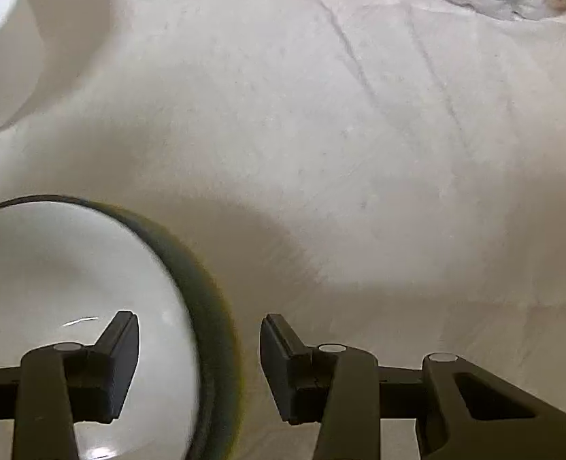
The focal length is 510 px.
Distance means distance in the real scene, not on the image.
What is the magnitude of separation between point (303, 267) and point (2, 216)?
147 millimetres

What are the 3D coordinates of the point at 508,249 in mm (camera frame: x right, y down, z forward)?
(120, 11, 251)

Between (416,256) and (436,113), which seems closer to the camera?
(416,256)

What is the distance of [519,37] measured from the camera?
0.992 feet

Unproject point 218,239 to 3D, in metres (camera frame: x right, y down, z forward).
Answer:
(-0.034, 0.005, 0.265)

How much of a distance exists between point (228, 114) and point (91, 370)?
0.22 m

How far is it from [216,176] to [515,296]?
17.4cm

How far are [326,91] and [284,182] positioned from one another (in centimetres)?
6.5

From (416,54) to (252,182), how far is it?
0.14 meters

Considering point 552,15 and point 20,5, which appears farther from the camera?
point 552,15

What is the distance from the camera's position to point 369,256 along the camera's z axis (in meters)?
0.26

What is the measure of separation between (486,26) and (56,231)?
296 mm

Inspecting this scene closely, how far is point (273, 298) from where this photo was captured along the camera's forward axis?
0.25 metres

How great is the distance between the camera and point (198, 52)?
314 mm

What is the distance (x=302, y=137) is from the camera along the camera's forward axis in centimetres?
28.5

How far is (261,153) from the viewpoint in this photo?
28.3 cm

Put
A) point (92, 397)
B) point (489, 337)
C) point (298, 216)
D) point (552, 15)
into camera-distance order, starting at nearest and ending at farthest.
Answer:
point (92, 397) < point (489, 337) < point (298, 216) < point (552, 15)

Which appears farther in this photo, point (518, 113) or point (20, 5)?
point (518, 113)

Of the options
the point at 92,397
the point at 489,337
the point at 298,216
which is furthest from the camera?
the point at 298,216

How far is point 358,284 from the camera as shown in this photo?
0.25 m

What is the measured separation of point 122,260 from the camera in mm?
160

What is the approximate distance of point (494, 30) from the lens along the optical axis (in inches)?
12.06

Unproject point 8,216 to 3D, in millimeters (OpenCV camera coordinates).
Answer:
(-96, -4, 160)
